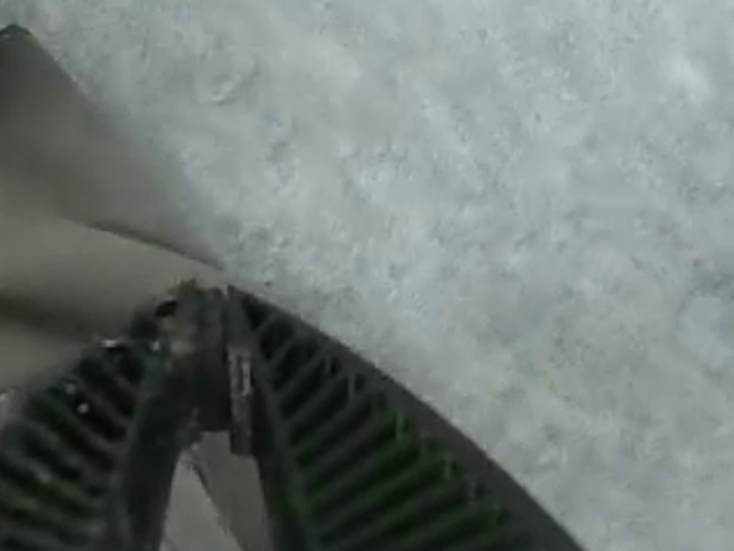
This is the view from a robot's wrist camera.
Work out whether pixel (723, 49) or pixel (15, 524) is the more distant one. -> pixel (723, 49)
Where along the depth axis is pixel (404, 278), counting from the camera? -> ~261 mm
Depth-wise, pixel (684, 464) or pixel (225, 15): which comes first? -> pixel (225, 15)
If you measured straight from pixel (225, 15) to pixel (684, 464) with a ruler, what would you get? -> ~163 mm
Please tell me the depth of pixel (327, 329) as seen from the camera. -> ~256 mm
